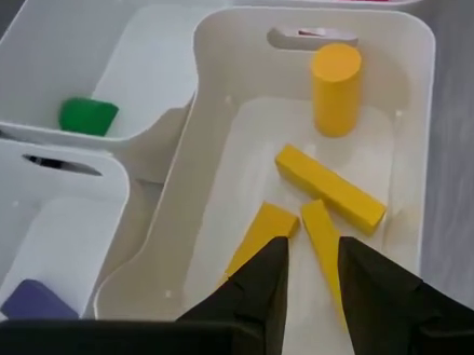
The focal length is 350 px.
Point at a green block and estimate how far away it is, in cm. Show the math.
Pixel: (90, 113)
Edge pixels: (60, 111), (112, 120)
Span in pixels = sqrt((112 - 60)^2 + (120 - 111)^2) = 53 px
Physical span: about 4.1 cm
Depth = focal length * physical span / span in pixels = 350 * 4.1 / 53 = 27.1 cm
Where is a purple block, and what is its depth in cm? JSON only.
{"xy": [31, 302], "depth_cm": 23.1}
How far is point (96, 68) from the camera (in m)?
0.311
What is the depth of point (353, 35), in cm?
20.8
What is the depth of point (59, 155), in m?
0.201
